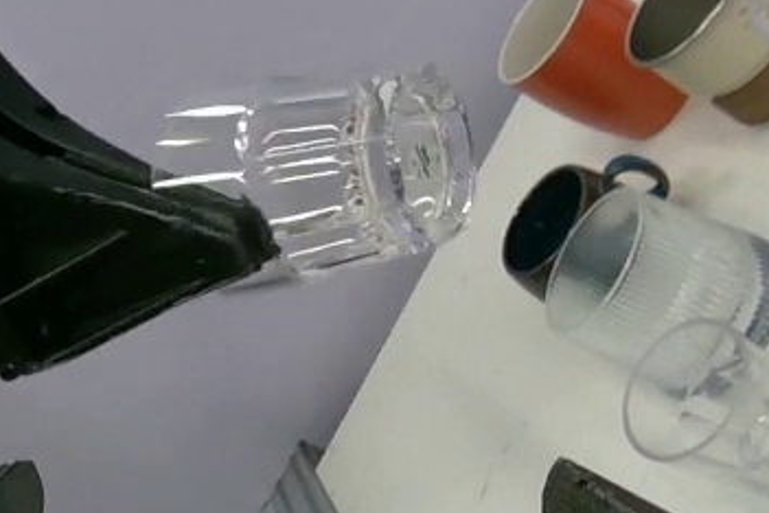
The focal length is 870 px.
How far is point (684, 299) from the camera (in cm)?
39.4
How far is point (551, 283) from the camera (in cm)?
46.3
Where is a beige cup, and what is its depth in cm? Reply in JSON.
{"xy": [684, 1], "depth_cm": 48.0}
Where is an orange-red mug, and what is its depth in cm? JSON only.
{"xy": [564, 51], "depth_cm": 51.5}
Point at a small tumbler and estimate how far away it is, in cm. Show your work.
Position in the image: (743, 417)
Endpoints: (719, 470), (755, 345)
Apparent span = √((755 - 719)² + (470 - 345)²) = 130 px
True span ≈ 5.7 cm
Distance from the camera = focal length · true span / apparent span = 870 · 5.7 / 130 = 38.1 cm
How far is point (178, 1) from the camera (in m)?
0.728
